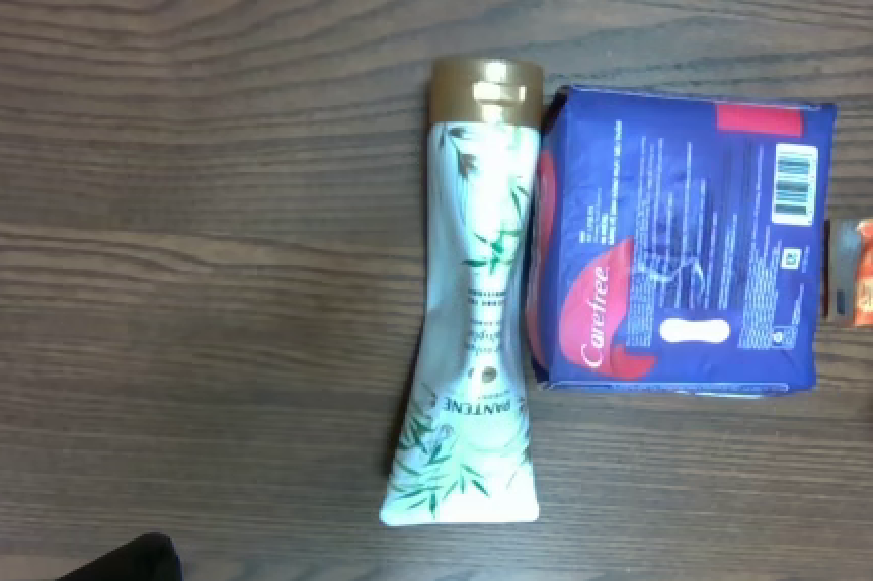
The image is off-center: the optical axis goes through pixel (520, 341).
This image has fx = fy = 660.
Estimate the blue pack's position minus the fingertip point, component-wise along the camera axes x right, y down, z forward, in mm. (65, -69, 173)
